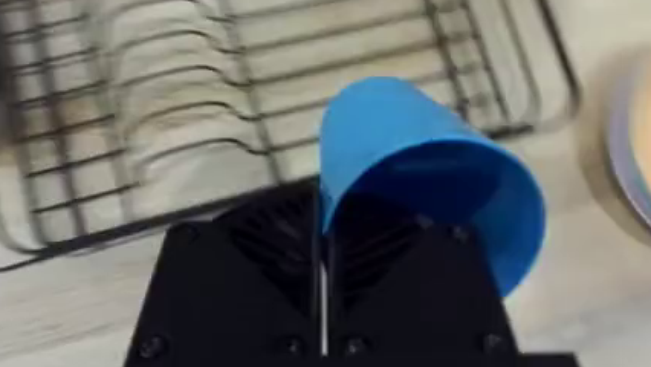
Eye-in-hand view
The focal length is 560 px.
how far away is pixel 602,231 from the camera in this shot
18.0 inches.
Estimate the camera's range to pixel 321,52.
17.7 inches.
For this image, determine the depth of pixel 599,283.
17.8 inches.
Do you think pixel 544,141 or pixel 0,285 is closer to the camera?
Pixel 0,285.
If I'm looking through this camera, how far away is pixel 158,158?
16.7 inches.
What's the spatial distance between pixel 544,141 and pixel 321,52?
7.8 inches.
